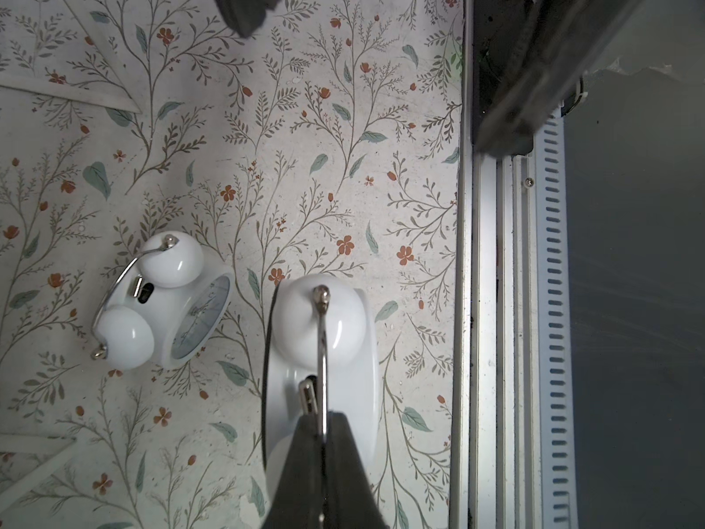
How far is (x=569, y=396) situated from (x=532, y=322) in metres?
0.08

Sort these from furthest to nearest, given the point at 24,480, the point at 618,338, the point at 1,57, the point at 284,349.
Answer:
the point at 618,338 → the point at 1,57 → the point at 24,480 → the point at 284,349

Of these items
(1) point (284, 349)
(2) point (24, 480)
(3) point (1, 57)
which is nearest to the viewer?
(1) point (284, 349)

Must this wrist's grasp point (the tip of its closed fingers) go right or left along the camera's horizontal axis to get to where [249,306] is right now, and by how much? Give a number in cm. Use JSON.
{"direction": "left", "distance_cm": 8.9}

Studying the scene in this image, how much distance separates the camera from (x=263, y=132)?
29.0 centimetres

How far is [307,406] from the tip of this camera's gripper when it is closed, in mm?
17

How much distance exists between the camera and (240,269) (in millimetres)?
269

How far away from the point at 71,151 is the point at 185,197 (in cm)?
10.5

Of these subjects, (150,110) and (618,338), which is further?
(618,338)

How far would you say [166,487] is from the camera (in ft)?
0.78

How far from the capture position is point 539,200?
1.176 feet

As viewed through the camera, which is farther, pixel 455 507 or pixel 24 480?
pixel 455 507

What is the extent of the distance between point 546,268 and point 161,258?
0.38 metres

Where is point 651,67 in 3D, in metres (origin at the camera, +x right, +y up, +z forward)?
(0.393, 0.244, 0.422)

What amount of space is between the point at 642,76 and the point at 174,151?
58.1cm

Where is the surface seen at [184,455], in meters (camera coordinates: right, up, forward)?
(-0.143, -0.152, 0.242)

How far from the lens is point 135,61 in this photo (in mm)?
266

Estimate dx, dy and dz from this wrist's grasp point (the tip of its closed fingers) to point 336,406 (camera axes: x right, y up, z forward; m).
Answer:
(0.001, -0.002, 0.021)

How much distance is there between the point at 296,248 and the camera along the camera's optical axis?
0.934 feet

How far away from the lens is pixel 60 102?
9.68 inches

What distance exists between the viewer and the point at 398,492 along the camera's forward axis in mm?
282

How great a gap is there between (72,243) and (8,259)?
0.160ft

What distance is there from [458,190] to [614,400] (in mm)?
272

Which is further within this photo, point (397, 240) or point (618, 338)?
point (618, 338)

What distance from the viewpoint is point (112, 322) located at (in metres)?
0.16

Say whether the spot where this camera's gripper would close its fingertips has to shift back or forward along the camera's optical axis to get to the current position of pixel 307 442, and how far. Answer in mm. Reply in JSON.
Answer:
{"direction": "back", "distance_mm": 18}

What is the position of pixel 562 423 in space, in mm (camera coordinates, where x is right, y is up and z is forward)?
(218, -156, 329)
